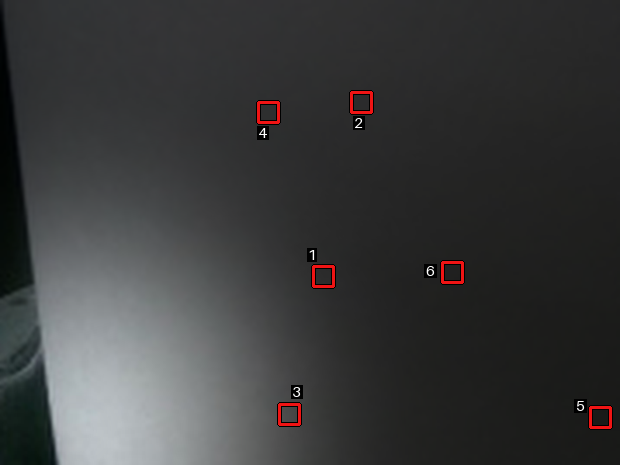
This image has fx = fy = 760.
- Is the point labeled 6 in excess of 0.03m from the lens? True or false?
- True.
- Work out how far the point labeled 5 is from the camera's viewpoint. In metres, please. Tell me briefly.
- That's 0.05m.
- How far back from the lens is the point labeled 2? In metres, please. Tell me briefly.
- Maybe 0.04m.
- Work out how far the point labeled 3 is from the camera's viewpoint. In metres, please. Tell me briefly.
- Depth: 0.05m.
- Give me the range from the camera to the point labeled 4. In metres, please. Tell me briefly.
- I'd estimate 0.05m.
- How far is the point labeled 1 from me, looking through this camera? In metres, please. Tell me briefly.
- Around 0.05m.
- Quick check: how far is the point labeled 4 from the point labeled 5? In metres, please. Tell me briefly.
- 0.03m or so.
